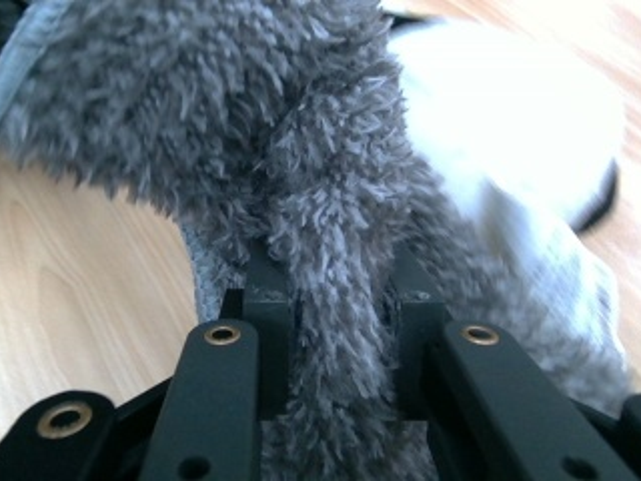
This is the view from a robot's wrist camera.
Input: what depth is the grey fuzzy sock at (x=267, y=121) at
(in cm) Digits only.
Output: 8.8
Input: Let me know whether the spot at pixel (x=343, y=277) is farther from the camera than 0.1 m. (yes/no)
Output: no
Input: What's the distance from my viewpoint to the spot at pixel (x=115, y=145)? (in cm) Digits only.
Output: 8.6
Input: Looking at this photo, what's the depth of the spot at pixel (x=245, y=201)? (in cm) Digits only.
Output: 9.4
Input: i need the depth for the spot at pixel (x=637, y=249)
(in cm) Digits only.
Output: 25.0
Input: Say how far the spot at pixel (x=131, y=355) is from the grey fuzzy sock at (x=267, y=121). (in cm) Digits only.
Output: 18.4
